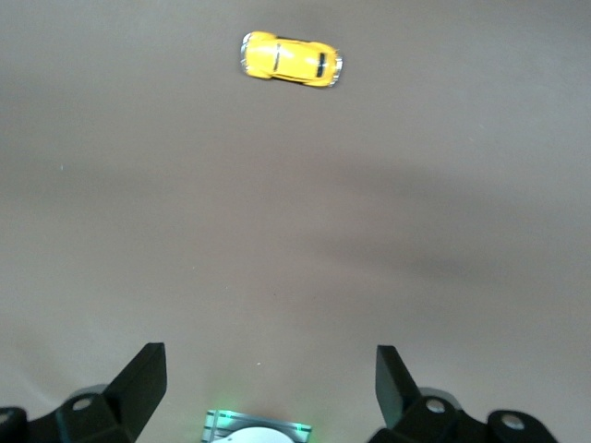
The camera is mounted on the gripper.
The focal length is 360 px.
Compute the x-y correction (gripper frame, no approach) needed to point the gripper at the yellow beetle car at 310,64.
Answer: 2.7cm right / 20.6cm up
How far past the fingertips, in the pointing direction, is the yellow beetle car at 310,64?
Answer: 25.3cm
